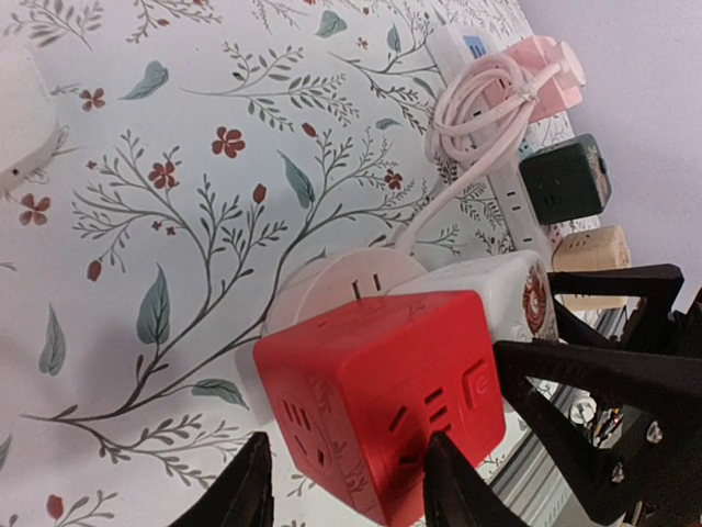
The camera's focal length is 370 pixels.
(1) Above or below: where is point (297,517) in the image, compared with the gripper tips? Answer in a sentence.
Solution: In the image, point (297,517) is below the gripper tips.
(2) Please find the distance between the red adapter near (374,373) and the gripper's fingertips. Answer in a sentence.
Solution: The fingertips are 1.0 inches from the red adapter near (374,373).
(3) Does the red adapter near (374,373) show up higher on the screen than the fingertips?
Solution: Yes.
